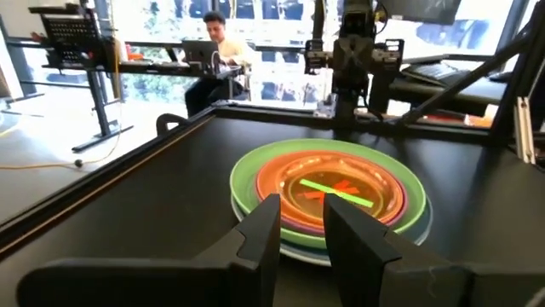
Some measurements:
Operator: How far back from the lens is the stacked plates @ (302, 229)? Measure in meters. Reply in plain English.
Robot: It's about 0.278 meters away.
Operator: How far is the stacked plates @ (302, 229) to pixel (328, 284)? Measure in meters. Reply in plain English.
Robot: About 0.057 meters, straight-line.
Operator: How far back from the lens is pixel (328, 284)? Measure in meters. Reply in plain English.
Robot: About 0.267 meters.
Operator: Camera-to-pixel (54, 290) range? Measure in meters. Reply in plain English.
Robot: I'd estimate 0.036 meters.
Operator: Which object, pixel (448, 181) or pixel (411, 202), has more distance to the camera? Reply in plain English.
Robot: The more distant is pixel (448, 181).
